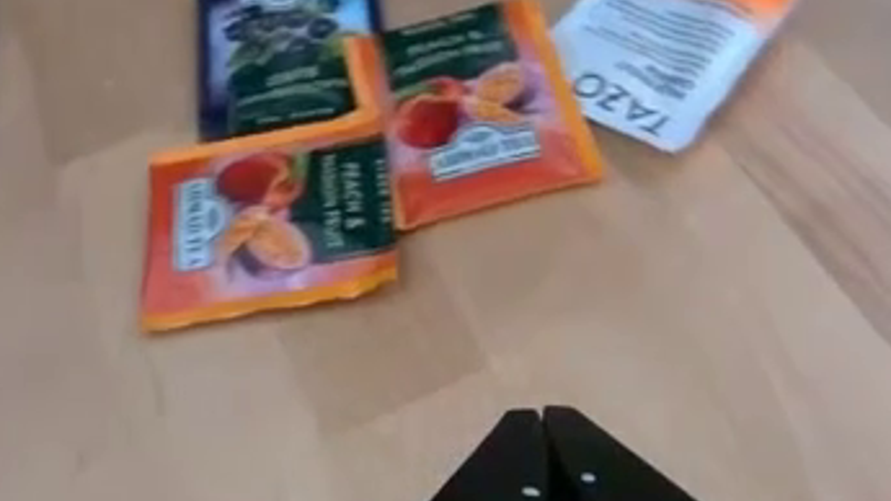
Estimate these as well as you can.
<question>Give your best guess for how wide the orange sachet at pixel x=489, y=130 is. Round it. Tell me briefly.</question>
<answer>Maybe 2 inches.</answer>
